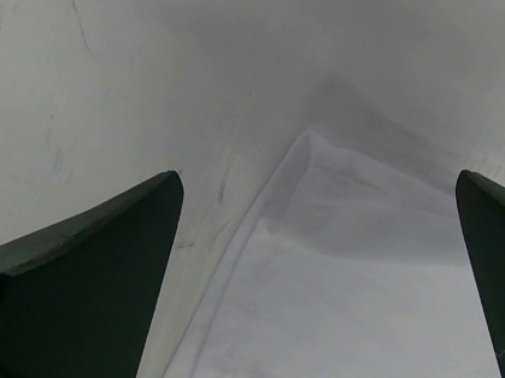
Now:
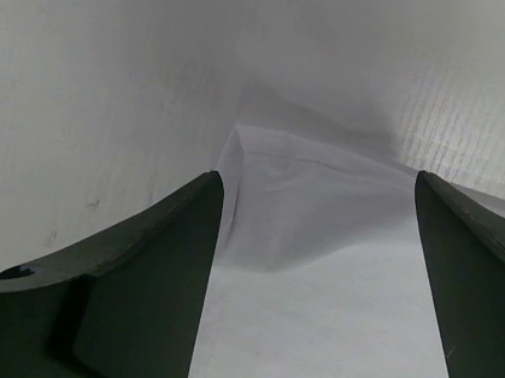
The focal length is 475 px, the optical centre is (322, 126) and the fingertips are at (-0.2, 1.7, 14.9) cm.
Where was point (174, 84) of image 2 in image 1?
[260, 81]
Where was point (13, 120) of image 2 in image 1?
[124, 90]
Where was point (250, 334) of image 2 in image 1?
[293, 317]
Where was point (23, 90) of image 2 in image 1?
[136, 66]
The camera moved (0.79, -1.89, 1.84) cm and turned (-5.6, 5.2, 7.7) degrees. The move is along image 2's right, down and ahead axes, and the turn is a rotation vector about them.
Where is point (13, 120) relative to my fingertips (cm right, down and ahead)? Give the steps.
In image 1: (124, 90)
Lens distortion: small
Without the rotation = (124, 90) rotated by (5.6, -5.2, -7.7) degrees = (63, 72)
Parallax in x = 63 - 13 = 50 px
Pixels from centre = 63 - 322 = -259 px
Depth = (focal length · move right - pixels from centre · move ahead) / parallax = (475 · 0.79 - (-259) · 1.84) / 50 = (375.25 - (-476.56)) / 50 = 851.81 / 50 = 17.0 cm
Right of the camera = (x - centre x) · depth / focal length = (13 - 322) · 17.0 / 475 = -11.1 cm
Down from the camera = (y - centre y) · depth / focal length = (120 - 126) · 17.0 / 475 = -0.2 cm
From the fingertips = (right, down, depth) - fingertips = (-11.1, -0.2, 17.0) - (-0.2, 1.7, 14.9) = (-10.9, -1.9, 2.1) cm
Is that point where the fingertips would close? no
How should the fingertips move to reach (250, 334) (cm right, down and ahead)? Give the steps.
In image 1: (293, 317)
Lens distortion: small
Without the rotation = (293, 317) rotated by (5.6, -5.2, -7.7) degrees = (273, 271)
Parallax in y = 271 - 334 = -63 px
Pixels from centre = 271 - 126 = 145 px
Depth = (focal length · move down - pixels from centre · move ahead) / parallax = (475 · (-1.89) - 145 · 1.84) / (-63) = (-897.75 - 266.8) / (-63) = -1164.55 / (-63) = 18.5 cm
Right of the camera = (x - centre x) · depth / focal length = (250 - 322) · 18.5 / 475 = -2.8 cm
Down from the camera = (y - centre y) · depth / focal length = (334 - 126) · 18.5 / 475 = 8.1 cm
From the fingertips = (right, down, depth) - fingertips = (-2.8, 8.1, 18.5) - (-0.2, 1.7, 14.9) = (-2.6, 6.4, 3.6) cm
Is that point where the fingertips would close? no
